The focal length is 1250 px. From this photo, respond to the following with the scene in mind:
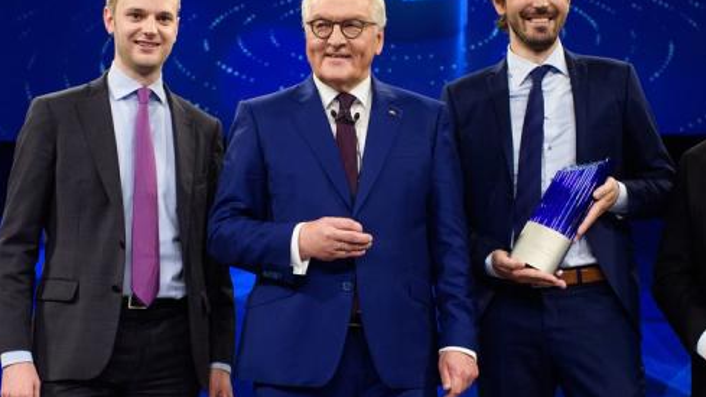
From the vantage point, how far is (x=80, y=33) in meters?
6.10

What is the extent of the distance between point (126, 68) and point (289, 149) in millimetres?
529

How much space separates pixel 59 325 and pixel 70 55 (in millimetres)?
3548

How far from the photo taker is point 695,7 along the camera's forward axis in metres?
6.00

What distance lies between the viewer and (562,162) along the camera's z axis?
2.84m

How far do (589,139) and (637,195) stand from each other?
0.54ft

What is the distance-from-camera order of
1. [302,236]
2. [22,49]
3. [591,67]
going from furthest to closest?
1. [22,49]
2. [591,67]
3. [302,236]

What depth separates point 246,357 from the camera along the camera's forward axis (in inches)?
100

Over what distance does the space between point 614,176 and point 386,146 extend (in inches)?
24.3

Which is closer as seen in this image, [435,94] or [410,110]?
[410,110]

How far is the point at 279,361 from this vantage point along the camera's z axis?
2.49 meters

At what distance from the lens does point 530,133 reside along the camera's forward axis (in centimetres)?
284

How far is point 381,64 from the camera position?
239 inches

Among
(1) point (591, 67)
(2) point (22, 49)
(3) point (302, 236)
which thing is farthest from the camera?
(2) point (22, 49)

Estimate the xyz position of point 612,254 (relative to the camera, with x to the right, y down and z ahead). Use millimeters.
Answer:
(573, 124, 2756)

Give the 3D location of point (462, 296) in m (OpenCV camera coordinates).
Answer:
(0.23, 0.20, 2.57)

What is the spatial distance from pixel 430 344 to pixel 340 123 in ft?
1.64

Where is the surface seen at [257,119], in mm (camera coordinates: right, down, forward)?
(-200, -167, 2655)

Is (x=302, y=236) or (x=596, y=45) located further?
(x=596, y=45)

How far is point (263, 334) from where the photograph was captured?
2.53 meters

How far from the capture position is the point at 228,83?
6054 mm

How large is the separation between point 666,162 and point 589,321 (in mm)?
468

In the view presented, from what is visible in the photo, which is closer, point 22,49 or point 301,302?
point 301,302
